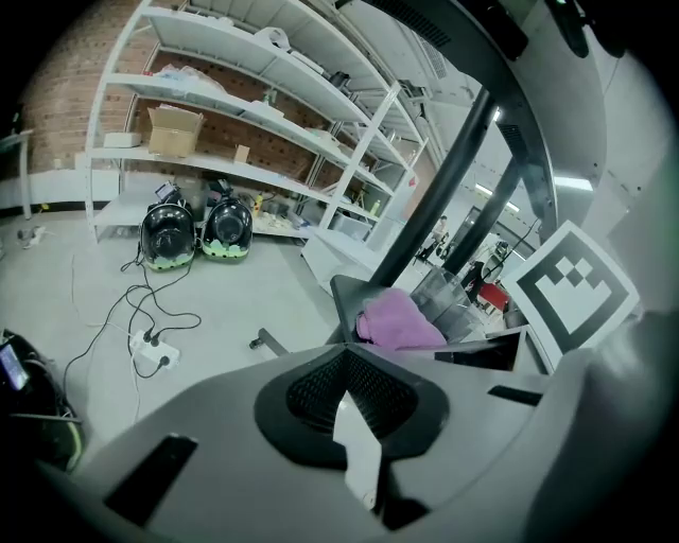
- So which is further, pixel x=341, y=296 or the cloth located at x=398, y=318?
- pixel x=341, y=296
- Can you tell how far pixel x=436, y=204 is from the camera?
- 25.9 centimeters
- Compute the norm of the vector from pixel x=285, y=155 to the cloth located at x=398, y=318.
- 200.7 centimeters
- How far does pixel x=210, y=269 lie from the point of view of this shot?
- 87.3 centimeters
- Depth reading at pixel x=312, y=175?
- 181.6 centimeters
- What is the Euclidean distance between pixel x=436, y=204 and pixel x=469, y=328?
- 21.8 centimeters
